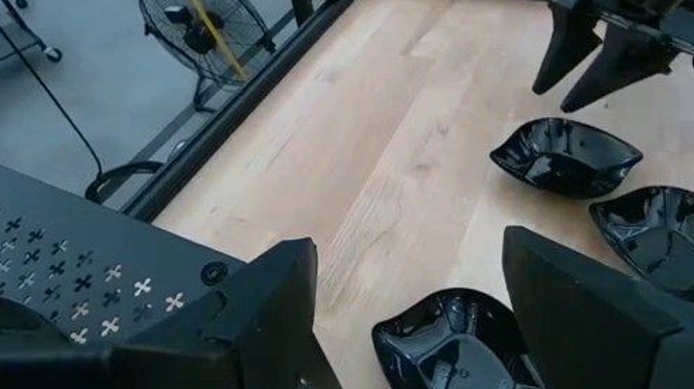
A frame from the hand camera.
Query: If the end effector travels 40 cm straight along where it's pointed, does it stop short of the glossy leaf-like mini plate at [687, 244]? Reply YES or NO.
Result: NO.
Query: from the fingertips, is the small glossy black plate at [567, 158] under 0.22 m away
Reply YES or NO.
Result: NO.
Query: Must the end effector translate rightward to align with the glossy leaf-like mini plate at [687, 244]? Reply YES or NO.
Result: YES.
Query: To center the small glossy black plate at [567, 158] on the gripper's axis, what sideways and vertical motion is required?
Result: Right 14.7 cm and down 6.1 cm.
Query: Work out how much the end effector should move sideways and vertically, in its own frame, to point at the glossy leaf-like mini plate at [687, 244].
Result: Right 19.3 cm and down 8.9 cm.
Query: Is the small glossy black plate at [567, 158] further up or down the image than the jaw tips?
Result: Up.
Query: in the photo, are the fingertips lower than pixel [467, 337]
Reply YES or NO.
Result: NO.
